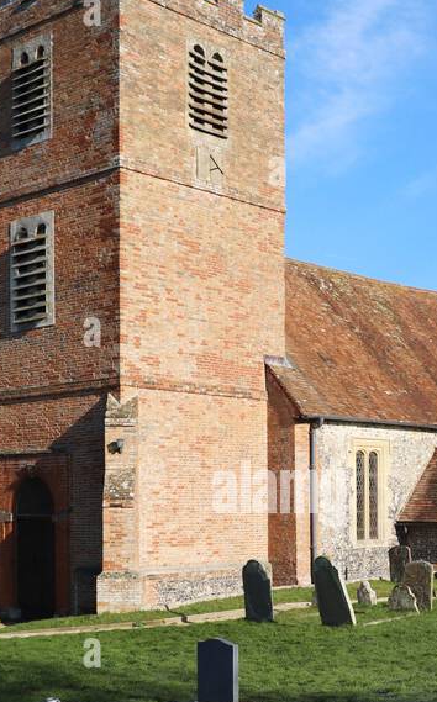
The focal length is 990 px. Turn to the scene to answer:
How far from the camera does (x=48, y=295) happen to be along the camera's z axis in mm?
23797

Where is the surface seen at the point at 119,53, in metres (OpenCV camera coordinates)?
(-2.07, -6.18, 23.01)

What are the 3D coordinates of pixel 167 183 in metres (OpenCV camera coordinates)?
(-1.12, -3.66, 23.60)

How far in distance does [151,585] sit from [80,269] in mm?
7270

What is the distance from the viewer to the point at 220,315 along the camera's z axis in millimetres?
24367

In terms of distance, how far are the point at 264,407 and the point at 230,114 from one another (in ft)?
23.1

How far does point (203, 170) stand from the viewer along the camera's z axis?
24489 millimetres

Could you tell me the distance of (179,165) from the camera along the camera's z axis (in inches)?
943

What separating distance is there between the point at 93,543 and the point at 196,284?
21.3ft

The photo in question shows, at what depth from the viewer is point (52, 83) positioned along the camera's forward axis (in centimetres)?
2445

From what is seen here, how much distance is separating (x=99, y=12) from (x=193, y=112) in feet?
9.38

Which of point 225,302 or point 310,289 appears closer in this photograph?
point 225,302

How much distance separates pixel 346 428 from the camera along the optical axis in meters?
26.1

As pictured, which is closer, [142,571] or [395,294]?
[142,571]

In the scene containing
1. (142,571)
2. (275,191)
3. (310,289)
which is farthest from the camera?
(310,289)

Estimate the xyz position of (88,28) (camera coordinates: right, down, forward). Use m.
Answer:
(-2.79, -6.86, 23.72)

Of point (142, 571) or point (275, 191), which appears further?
point (275, 191)

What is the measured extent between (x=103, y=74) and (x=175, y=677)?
1453 centimetres

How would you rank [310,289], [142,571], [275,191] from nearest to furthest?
[142,571] < [275,191] < [310,289]

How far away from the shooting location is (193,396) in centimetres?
2329

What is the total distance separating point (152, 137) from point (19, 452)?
25.5 feet

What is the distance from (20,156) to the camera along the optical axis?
2488 cm

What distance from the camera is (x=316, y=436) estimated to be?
2502 cm
